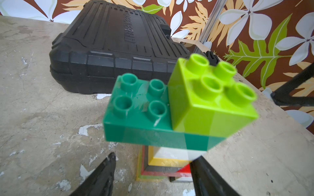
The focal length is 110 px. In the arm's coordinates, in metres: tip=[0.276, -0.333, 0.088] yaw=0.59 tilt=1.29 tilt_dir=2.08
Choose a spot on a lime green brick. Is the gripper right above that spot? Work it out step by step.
Lime green brick: at (208, 101)
Going straight down, the gripper lands at: (155, 158)
Gap right in the picture ≈ 0.001 m
Gap up in the picture ≈ -0.004 m
Picture right, in the arm's axes = (cos(yaw), sin(yaw)) = (cos(0.59), sin(0.59)) = (0.831, 0.556)
Picture up, in the arm's axes = (-sin(yaw), cos(yaw)) = (-0.556, 0.831)
Move = gap right * picture right + gap up * picture up = 0.001 * (0.831, 0.556) + (-0.004) * (-0.556, 0.831) = (0.003, -0.003) m
New position = tip + move = (0.276, -0.333) + (0.003, -0.003) = (0.279, -0.336) m
Length of the move = sqrt(0.003^2 + (-0.003)^2) = 0.004 m
Lined up (within 0.02 m)? 0.004 < 0.02, so yes
